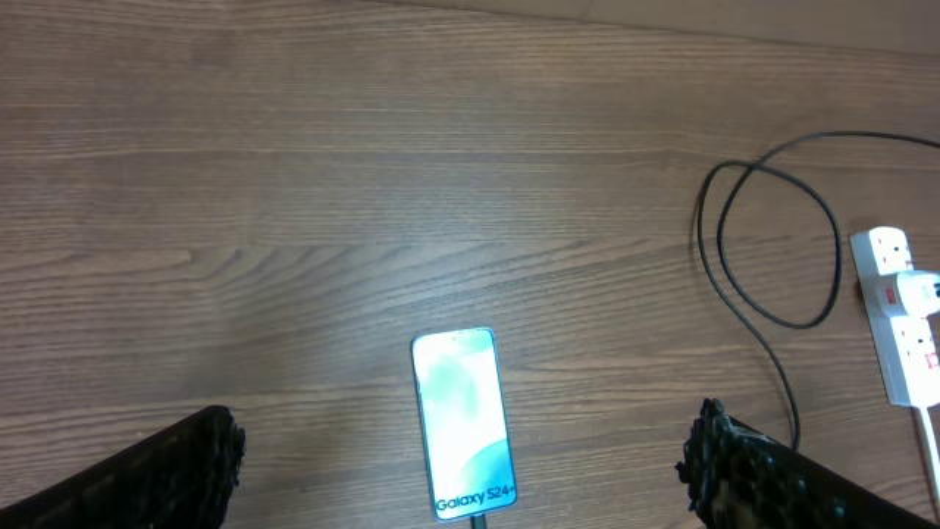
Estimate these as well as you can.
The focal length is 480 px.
How far off are the gripper fingertips from the phone at 472,472 (metres)? Roughly is fine. Approx. 0.35 m
